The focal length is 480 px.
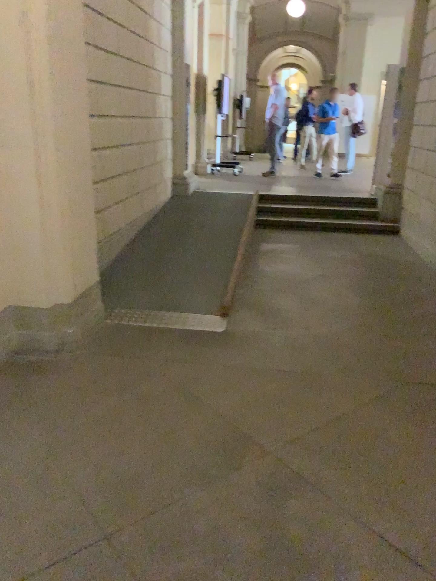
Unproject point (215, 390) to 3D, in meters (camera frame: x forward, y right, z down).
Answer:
(2.80, -0.01, 0.62)

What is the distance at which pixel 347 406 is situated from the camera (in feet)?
8.79

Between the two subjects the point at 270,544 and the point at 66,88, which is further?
the point at 66,88

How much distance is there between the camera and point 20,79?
2.66 meters

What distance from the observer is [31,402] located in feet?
8.63

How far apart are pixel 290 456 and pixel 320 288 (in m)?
2.45

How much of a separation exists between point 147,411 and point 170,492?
618 mm

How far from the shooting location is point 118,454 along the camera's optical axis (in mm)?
2250

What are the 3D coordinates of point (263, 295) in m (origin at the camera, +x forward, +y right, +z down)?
(4.30, 0.41, 0.10)

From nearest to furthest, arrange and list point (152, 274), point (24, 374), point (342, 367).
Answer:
point (24, 374) → point (342, 367) → point (152, 274)

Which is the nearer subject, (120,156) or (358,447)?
(358,447)

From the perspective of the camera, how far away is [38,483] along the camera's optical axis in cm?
206

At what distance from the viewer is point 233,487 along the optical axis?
2061 mm

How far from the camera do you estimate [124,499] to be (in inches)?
78.0

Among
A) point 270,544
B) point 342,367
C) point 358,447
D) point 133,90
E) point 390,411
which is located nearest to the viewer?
point 270,544

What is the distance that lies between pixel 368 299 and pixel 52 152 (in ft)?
9.37

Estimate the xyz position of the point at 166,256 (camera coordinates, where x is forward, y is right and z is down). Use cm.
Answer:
(492, -52, -28)

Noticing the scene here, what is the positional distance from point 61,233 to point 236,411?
61.2 inches

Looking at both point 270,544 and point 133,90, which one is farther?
point 133,90

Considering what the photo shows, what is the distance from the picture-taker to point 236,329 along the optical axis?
3623 millimetres

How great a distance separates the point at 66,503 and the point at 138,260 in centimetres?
305

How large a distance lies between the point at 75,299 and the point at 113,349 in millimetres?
436

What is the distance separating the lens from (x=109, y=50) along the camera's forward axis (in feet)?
14.0
